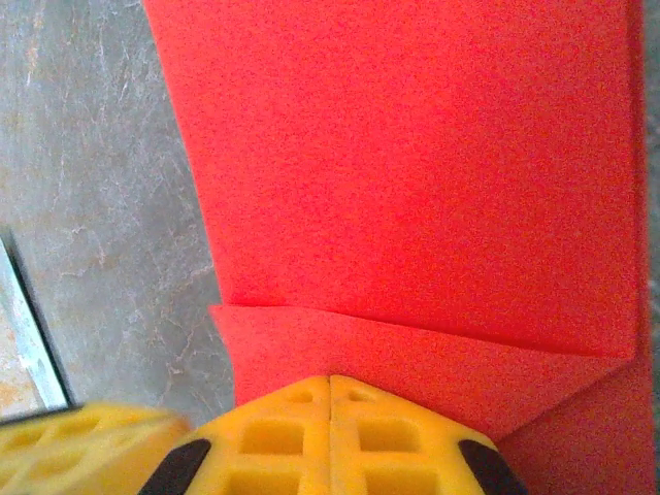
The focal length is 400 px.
If I'm looking through this camera, how far away is the paper near (413, 155)?
Answer: 6.6 centimetres.
Can you tell how far the spot at pixel (177, 407) is from the camera?
Answer: 16.5 centimetres.
Is the spot at pixel (241, 36) located more distant from the camera compared to the spot at pixel (183, 389)?
Answer: Nope.
Figure out the depth difference between the spot at pixel (240, 337) and the closer spot at pixel (358, 465)
Answer: 5.4 centimetres.
